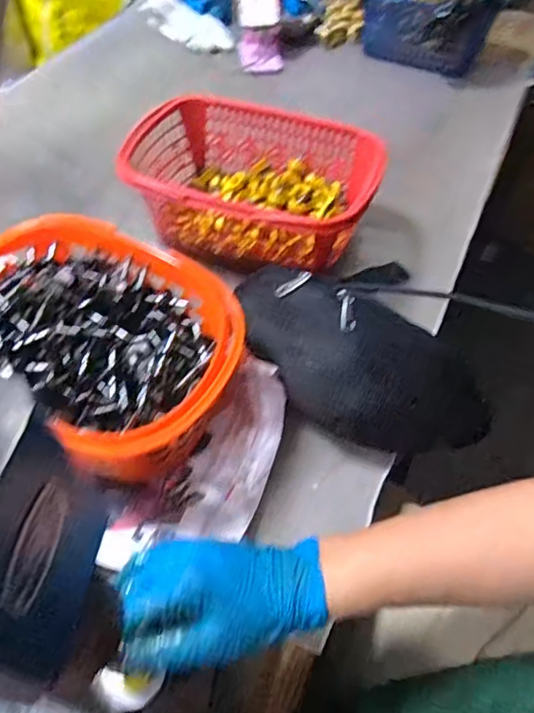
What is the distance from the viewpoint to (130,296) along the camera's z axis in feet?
1.60

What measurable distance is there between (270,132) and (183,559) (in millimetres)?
533

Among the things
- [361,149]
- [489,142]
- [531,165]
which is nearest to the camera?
[361,149]

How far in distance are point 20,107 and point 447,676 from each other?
2.801 feet

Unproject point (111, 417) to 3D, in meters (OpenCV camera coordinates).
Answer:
(-0.127, 0.050, 0.445)

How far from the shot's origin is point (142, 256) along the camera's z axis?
0.49 m

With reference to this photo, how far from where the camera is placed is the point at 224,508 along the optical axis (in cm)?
46.7

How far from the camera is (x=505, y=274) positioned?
1.42 m

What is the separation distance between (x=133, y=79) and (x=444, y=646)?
91.6cm

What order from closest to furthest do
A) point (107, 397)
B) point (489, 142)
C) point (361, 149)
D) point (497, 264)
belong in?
point (107, 397) < point (361, 149) < point (489, 142) < point (497, 264)

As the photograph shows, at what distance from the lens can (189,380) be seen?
0.45m

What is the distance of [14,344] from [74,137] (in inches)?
20.00

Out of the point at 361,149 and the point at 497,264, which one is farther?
the point at 497,264

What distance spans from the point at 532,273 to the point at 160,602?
4.504 ft

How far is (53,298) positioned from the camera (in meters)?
0.47

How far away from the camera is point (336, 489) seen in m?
0.50

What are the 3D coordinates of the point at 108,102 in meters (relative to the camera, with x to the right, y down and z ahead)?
(-0.258, -0.412, 0.884)

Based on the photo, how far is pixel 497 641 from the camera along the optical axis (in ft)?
1.47

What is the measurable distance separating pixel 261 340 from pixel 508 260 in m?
1.10

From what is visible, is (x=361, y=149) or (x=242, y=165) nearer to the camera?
(x=361, y=149)

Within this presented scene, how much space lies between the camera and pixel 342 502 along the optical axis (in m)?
0.49

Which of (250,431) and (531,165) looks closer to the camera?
(250,431)

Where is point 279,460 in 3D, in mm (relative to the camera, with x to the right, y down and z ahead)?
(11, 96, 503)
